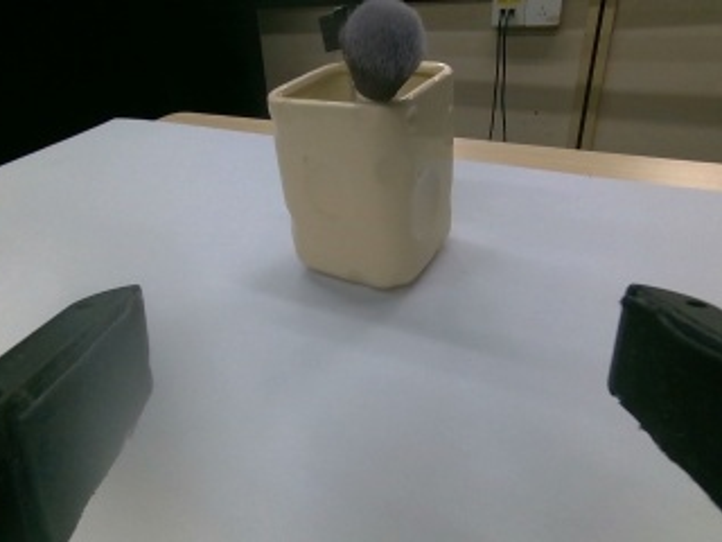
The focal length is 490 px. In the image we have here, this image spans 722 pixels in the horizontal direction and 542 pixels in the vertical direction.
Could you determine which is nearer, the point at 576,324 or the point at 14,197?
the point at 576,324

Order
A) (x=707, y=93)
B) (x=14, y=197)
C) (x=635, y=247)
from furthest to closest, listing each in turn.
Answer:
(x=707, y=93), (x=14, y=197), (x=635, y=247)

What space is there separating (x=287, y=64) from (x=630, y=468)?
173.5 cm

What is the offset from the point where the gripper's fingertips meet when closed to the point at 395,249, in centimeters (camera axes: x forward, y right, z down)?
(15.1, 1.5, -1.8)

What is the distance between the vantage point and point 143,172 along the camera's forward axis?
0.474 metres

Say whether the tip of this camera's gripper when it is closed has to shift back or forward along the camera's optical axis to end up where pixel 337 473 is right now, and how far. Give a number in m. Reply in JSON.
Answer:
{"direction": "forward", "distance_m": 0.080}

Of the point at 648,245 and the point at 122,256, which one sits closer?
the point at 648,245

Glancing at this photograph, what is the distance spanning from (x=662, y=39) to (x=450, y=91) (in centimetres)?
125.8

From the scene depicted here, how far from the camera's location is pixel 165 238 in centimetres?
36.1

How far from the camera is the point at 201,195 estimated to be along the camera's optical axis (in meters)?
0.418

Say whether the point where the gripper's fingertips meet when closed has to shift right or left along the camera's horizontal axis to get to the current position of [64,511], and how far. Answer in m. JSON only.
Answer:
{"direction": "left", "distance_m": 0.042}

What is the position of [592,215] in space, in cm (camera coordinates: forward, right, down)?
(33.5, 15.4, -3.7)

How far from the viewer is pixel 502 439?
20.1cm

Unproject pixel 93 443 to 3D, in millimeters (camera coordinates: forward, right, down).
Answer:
(69, -39, 25)

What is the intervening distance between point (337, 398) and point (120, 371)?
6.16 inches

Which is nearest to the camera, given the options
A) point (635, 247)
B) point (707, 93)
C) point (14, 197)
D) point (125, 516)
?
point (125, 516)

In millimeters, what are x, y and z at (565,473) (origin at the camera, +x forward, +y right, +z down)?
(186, 76, 75)

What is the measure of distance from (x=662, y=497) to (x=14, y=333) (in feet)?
1.091

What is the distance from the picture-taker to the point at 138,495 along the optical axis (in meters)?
0.190

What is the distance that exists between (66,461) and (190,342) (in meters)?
0.207

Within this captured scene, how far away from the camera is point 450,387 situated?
22.4 centimetres

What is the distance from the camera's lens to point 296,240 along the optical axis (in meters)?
0.292

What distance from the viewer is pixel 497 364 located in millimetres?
233

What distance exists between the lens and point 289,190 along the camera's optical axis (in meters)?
0.271

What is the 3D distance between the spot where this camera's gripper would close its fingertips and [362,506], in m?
0.106

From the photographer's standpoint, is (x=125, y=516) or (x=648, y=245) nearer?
(x=125, y=516)

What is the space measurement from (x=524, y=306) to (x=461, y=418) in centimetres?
8.4
